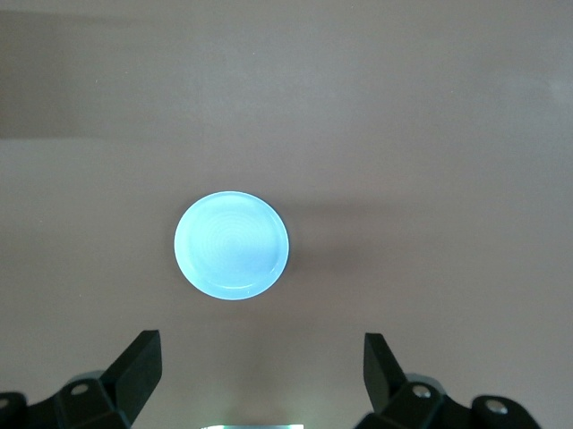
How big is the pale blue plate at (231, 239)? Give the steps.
Physical size ≈ 18.7 cm
Edges: (175, 245), (288, 245)
Size in the image = 288 − 175 = 113 px
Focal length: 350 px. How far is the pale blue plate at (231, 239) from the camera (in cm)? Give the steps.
Distance from the camera = focal length × physical size / size in the image = 350 × 18.7 / 113 = 57.9 cm
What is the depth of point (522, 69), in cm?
53.5
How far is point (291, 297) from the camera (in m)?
0.603
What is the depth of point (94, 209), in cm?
56.3
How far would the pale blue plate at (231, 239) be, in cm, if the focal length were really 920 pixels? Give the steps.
Distance from the camera = focal length × physical size / size in the image = 920 × 18.7 / 113 = 152.2 cm
